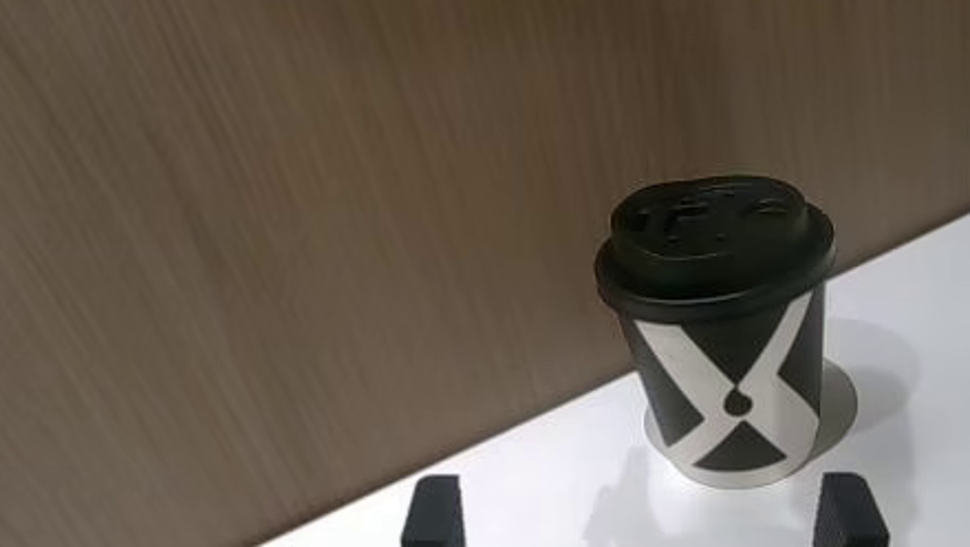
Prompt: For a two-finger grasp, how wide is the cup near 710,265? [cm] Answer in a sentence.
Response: In reality, the cup near 710,265 is 7.1 cm wide.

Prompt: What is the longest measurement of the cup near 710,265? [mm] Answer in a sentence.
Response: Tip to tip, the cup near 710,265 measures about 121 mm.

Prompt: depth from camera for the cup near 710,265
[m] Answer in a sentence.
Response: The depth of the cup near 710,265 is 0.293 m.

